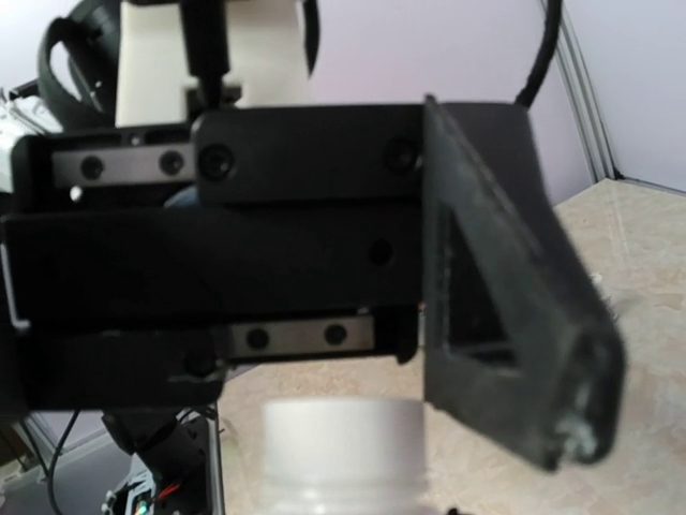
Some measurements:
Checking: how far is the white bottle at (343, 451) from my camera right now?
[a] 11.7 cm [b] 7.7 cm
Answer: b
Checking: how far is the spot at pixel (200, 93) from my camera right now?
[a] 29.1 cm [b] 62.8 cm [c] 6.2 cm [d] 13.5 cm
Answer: d
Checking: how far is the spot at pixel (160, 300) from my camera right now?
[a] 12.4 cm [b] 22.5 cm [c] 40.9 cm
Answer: a
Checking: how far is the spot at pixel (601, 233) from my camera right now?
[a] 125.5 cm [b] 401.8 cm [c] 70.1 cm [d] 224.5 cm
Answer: c
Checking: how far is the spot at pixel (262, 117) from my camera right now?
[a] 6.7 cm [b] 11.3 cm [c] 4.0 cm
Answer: b
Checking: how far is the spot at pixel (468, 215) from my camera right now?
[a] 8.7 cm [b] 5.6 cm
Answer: a
